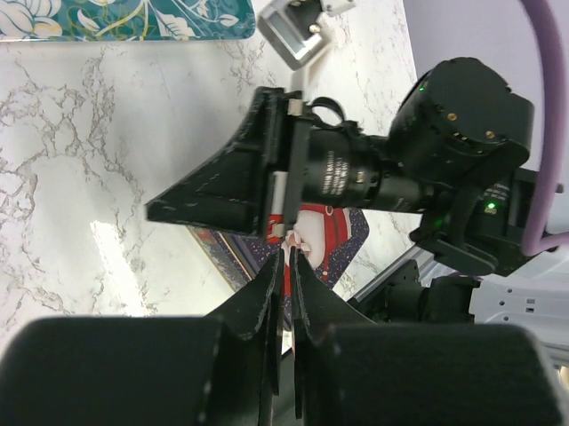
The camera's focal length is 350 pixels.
Distance, please: fingertips to the blue tray @ (27,19). About 263 millimetres
